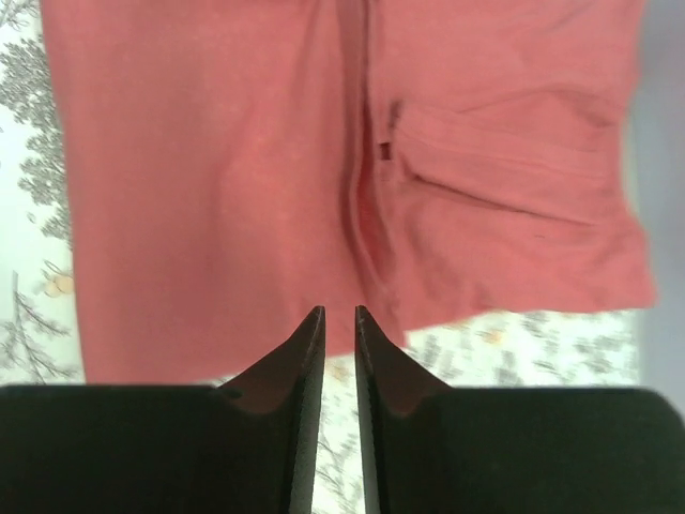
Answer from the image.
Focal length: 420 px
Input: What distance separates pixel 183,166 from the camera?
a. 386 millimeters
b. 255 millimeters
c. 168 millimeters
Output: b.
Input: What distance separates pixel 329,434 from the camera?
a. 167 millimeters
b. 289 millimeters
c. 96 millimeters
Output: b.
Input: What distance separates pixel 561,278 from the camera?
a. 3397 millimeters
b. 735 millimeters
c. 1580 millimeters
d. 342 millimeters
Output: d.
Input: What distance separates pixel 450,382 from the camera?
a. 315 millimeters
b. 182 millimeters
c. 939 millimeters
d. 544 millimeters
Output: a.
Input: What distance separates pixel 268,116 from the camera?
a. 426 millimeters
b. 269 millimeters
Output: b.
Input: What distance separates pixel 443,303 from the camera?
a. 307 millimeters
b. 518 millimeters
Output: a.
